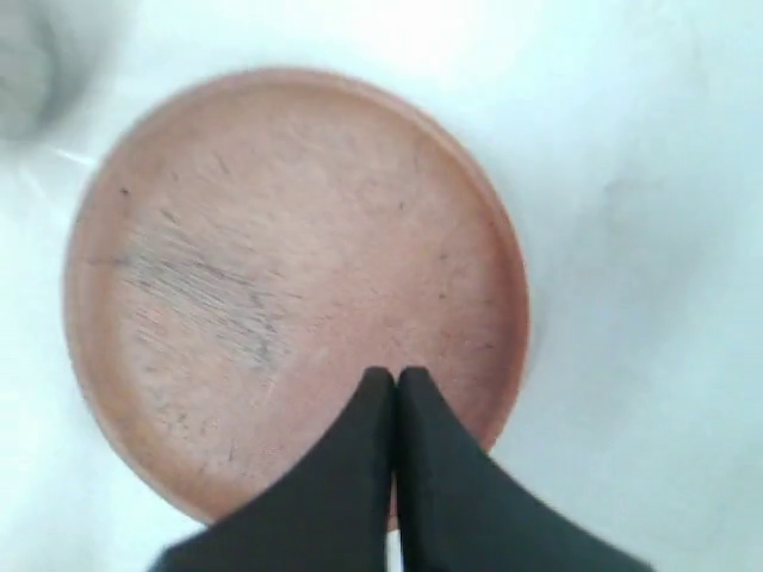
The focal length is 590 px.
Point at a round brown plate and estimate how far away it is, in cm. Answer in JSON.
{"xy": [287, 232], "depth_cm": 19.2}
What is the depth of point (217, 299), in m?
0.197
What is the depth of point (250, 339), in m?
0.198
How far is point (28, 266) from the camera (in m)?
0.209
